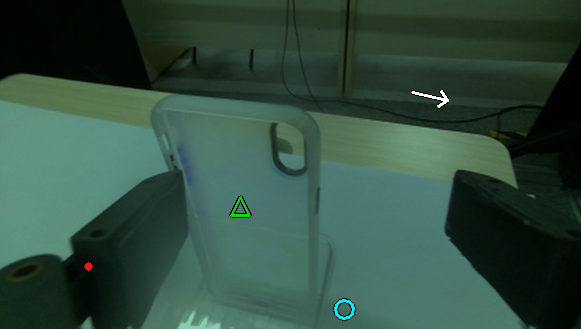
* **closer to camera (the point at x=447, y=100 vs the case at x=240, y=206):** the case at x=240, y=206
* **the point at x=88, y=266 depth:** 60 mm
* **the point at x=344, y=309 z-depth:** 200 mm
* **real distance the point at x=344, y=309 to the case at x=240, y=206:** 108 mm
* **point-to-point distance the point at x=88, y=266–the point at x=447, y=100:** 1705 mm
